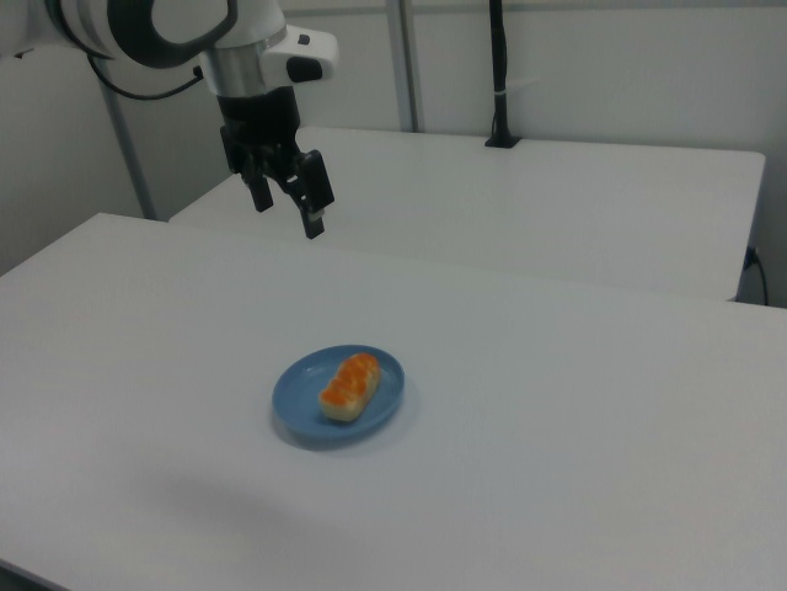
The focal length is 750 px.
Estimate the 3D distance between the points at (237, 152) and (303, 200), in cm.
11.3
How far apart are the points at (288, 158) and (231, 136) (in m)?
0.060
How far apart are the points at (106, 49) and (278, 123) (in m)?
0.174
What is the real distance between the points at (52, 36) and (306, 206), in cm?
27.5
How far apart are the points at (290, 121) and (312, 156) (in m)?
0.042
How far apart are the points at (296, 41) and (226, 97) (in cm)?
9.2
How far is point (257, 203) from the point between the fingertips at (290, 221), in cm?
4.7
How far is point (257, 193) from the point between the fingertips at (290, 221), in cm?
5.1
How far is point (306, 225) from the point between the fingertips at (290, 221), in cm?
5.1
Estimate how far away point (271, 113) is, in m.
0.722
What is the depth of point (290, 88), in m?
0.734
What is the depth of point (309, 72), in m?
0.697
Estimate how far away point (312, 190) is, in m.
0.749
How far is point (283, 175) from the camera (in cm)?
76.8
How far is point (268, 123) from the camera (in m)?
0.727
